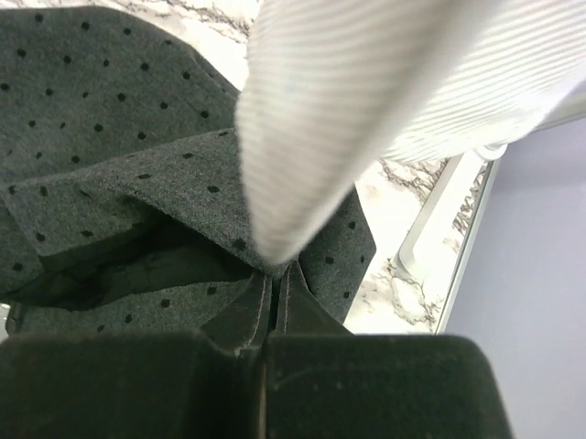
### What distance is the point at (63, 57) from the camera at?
20.3 cm

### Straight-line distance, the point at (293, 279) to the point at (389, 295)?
28.0 cm

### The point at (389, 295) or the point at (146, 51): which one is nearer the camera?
the point at (146, 51)

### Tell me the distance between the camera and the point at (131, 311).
16.7 cm

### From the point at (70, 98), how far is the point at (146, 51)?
5.1 cm

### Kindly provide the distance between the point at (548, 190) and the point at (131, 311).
45.6 cm

